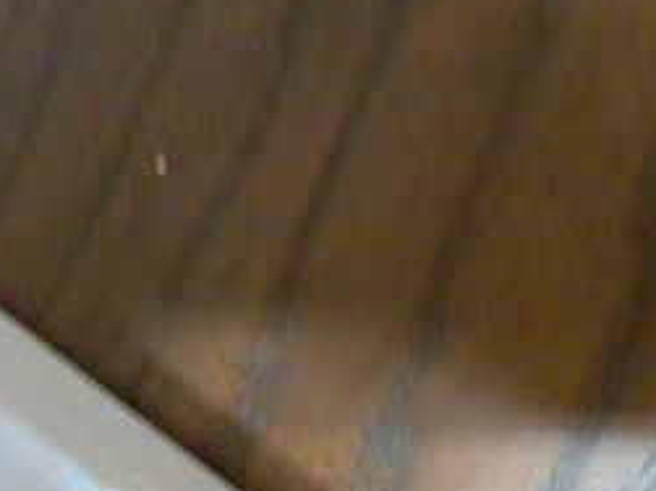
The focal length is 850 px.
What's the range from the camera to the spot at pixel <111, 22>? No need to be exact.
12 cm
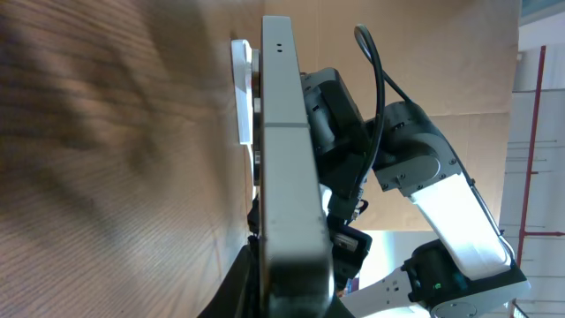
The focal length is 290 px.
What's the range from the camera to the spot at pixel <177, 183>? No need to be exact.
33 cm
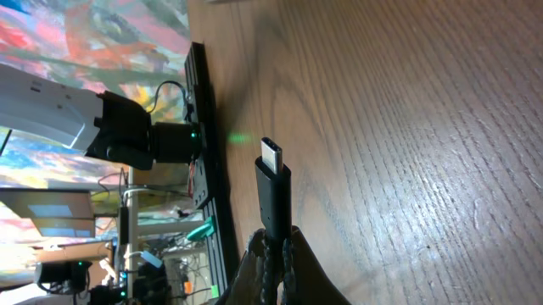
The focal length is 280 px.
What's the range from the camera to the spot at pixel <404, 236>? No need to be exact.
16 cm
